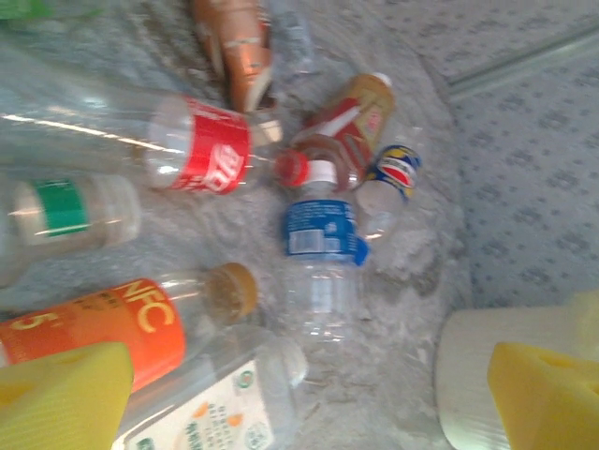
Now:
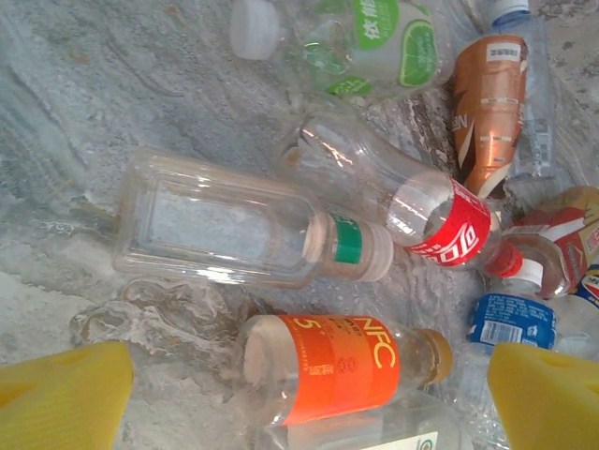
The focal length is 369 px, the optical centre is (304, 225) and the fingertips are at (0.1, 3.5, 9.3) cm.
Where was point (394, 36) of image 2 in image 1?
out of view
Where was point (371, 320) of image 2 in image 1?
[139, 282]
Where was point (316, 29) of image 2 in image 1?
out of view
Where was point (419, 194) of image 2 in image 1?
[149, 126]
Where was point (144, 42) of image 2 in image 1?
out of view
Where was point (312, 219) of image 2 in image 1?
out of view
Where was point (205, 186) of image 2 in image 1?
out of view
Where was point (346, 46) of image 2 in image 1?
out of view
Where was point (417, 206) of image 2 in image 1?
[152, 140]
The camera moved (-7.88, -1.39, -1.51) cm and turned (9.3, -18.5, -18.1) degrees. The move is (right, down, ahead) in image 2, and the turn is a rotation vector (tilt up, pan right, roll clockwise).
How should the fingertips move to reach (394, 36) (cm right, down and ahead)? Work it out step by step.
Match in image 1: out of view, so can't triangulate
Depth: about 23.7 cm
Right of the camera: about 5.9 cm
Down from the camera: about -12.3 cm
Offset = (right, down, depth) - fingertips = (5.9, -12.3, 23.7) - (0.1, 3.5, 9.3) = (5.8, -15.8, 14.4) cm
Would closing now pinch that exact spot? no
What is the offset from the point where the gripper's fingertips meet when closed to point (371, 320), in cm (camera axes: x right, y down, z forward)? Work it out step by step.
Match in image 1: (139, 282)
Lens distortion: small
Corrected for the turn = (139, 282) rotated by (-9.3, 18.5, 18.1) degrees = (246, 303)
Shift in x = 246 - 371 = -125 px
Pixels from centre = 246 - 304 = -58 px
Depth = (focal length * move right - pixels from centre * move ahead) / shift = (369 * (-7.88) - (-58) * (-1.51)) / (-125) = (-2907.72 - 87.58) / (-125) = -2995.3 / (-125) = 24.0 cm
Right of the camera = (x - centre x) * depth / focal length = (371 - 304) * 24.0 / 369 = 4.4 cm
Down from the camera = (y - centre y) * depth / focal length = (320 - 225) * 24.0 / 369 = 6.2 cm
Offset = (right, down, depth) - fingertips = (4.4, 6.2, 24.0) - (0.1, 3.5, 9.3) = (4.3, 2.7, 14.7) cm
Would closing now pinch that exact spot? no
